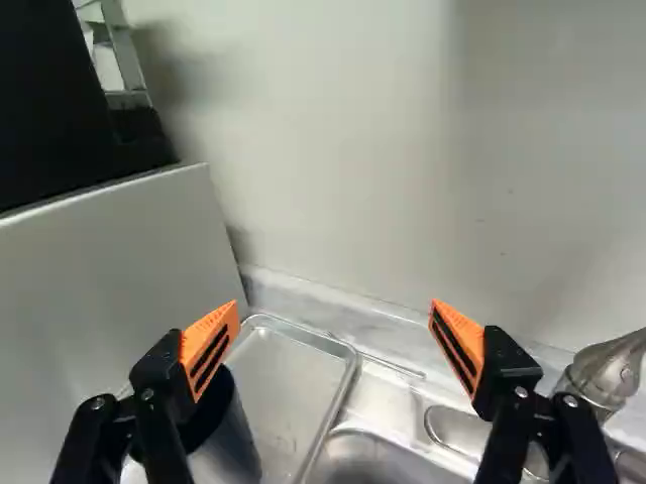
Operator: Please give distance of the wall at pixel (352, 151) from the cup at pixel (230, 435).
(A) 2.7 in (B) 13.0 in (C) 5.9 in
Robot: B
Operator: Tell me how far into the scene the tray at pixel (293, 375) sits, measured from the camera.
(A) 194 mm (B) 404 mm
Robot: B
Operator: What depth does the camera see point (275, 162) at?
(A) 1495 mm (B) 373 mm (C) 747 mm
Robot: B
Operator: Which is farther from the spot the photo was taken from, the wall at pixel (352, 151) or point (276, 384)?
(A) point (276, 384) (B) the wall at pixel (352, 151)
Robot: A
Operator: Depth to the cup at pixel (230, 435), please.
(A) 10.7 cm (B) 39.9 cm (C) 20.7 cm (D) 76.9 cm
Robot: C
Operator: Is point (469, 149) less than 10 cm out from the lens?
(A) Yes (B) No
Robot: B
